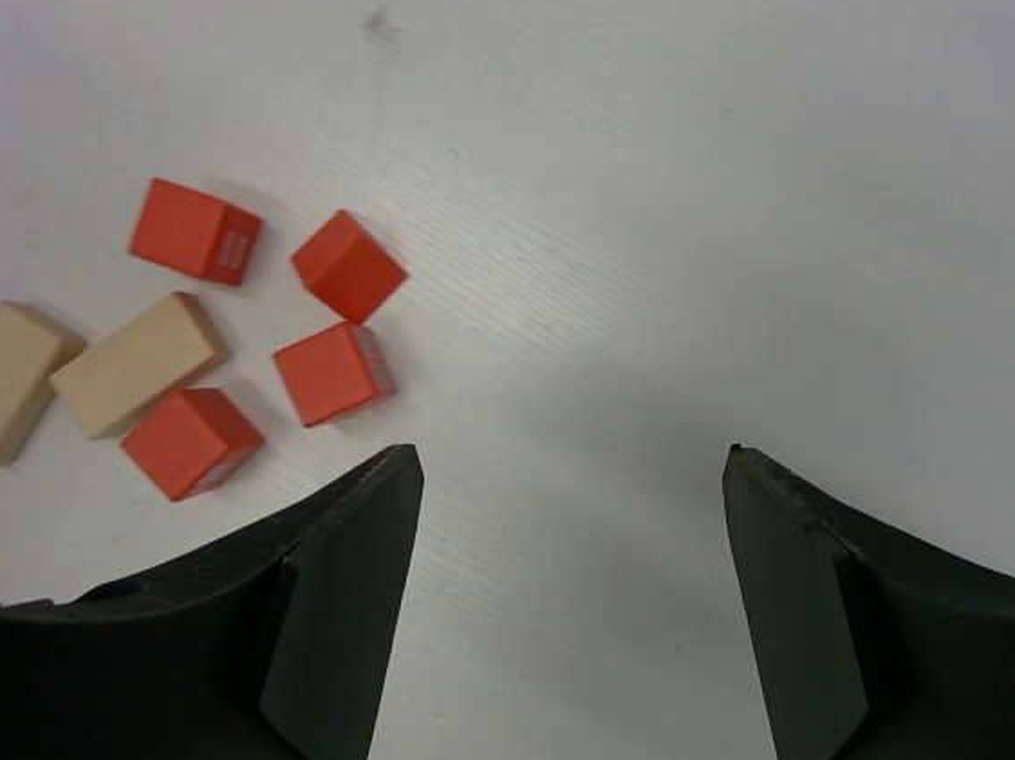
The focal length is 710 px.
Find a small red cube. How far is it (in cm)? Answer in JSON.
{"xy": [190, 444], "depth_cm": 25.1}
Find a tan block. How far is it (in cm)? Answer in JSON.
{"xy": [170, 345], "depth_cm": 26.6}
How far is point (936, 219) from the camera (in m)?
0.279
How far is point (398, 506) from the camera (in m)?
0.134
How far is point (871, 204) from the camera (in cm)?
27.9
